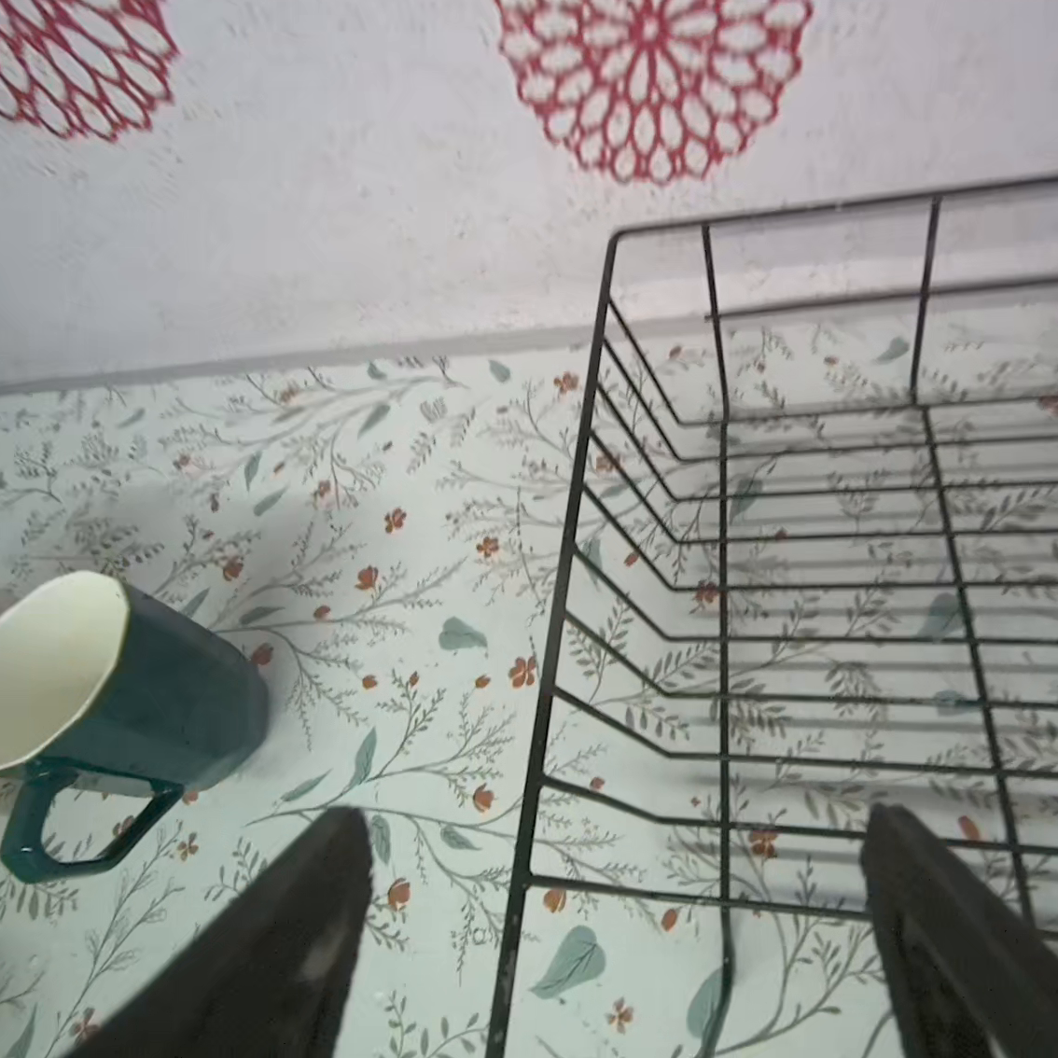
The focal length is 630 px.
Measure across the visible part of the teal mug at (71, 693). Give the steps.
Physical size ≈ 11.6 cm
Edges: (6, 611), (166, 812)
Size in pixels = √((166 − 6)² + (812 − 611)²) = 257 px
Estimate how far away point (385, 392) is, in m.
0.484
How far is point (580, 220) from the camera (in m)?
0.441
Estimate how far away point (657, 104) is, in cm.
37.4
